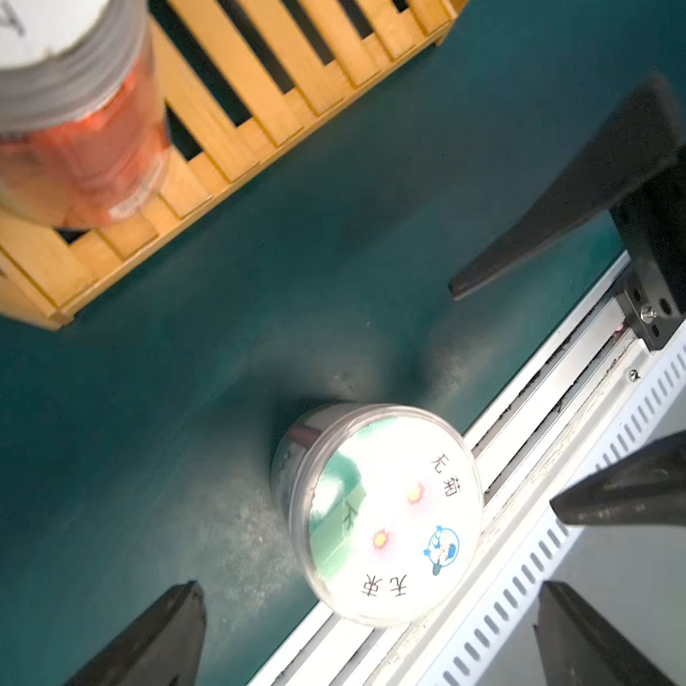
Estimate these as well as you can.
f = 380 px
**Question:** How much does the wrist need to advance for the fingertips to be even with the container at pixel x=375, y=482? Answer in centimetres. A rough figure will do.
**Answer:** The container at pixel x=375, y=482: 5 centimetres.

